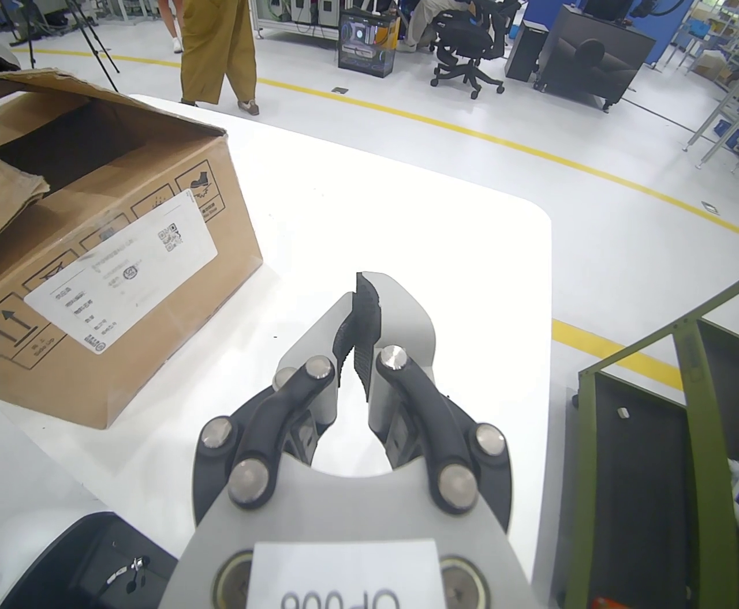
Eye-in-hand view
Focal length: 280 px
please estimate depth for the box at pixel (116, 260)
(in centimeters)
Approx. 19.2cm.
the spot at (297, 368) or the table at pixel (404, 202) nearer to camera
The spot at (297, 368).
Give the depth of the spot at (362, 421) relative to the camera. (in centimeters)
Approx. 25.8cm.
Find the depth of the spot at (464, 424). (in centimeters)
Approx. 7.4cm.
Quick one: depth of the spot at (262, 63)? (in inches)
Approx. 96.6in.
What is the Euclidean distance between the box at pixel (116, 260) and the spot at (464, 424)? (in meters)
Approx. 0.241m.
